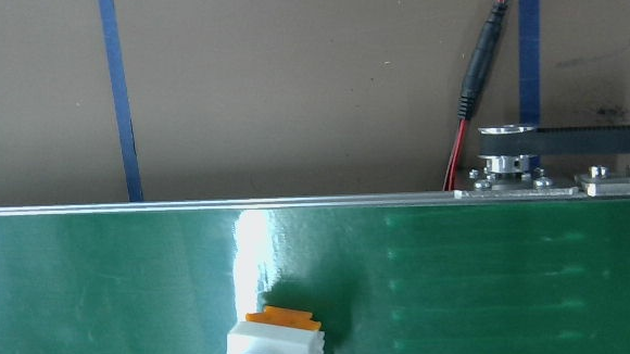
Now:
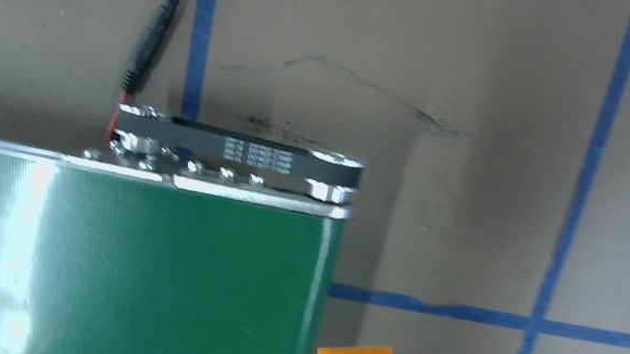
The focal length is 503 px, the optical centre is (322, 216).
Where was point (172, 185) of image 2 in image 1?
[584, 194]
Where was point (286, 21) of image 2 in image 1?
out of view
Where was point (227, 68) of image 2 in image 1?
[564, 65]
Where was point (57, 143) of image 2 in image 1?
[399, 188]
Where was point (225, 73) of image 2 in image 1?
[562, 70]
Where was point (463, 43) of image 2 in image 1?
out of view
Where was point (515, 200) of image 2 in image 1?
out of view
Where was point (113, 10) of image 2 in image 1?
[436, 44]
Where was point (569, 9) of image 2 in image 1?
out of view
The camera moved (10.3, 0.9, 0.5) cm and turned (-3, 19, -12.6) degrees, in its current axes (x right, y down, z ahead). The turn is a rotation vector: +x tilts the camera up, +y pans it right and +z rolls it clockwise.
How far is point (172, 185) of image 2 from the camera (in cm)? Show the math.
Match in image 1: (584, 194)
Lens distortion: small
With the camera's turn undone = (584, 194) rotated by (3, -19, 12.6) degrees = (400, 206)
Disparity in x = 400 - 172 = 228 px
Pixels from centre = 400 - 322 = 78 px
Depth = (focal length * move right - pixels from centre * move ahead) / disparity = (503 * 10.3 - 78 * 0.5) / 228 = (5180.9 - 39) / 228 = 5141.9 / 228 = 22.6 cm
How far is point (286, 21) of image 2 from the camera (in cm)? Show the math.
Match in image 1: out of view, so can't triangulate
Estimated depth: about 27.3 cm
